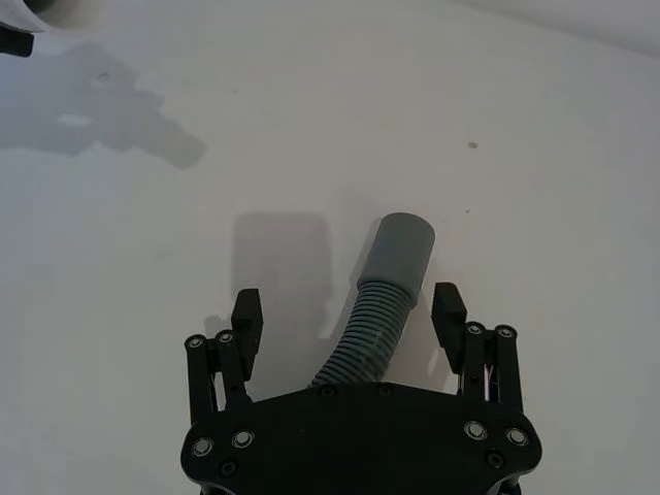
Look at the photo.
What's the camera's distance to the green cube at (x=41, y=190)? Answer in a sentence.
No green cube in view, so I can't say.

So how far away from us is the table at (x=112, y=341) in this picture? Answer in a sentence.
The table at (x=112, y=341) has a depth from the camera of 193 millimeters.

